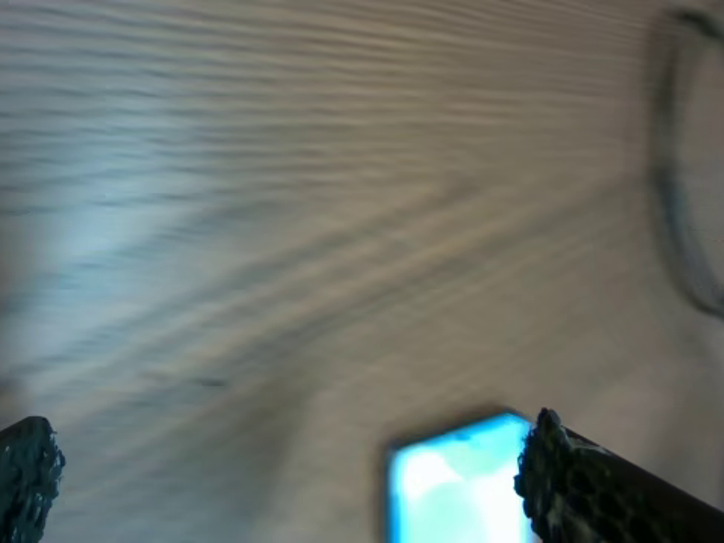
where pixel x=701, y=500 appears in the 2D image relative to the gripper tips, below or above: below
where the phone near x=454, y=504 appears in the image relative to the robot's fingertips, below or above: below
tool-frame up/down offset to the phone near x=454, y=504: 9 cm down
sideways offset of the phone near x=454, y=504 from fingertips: 6 cm right
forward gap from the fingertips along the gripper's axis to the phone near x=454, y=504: 6 cm
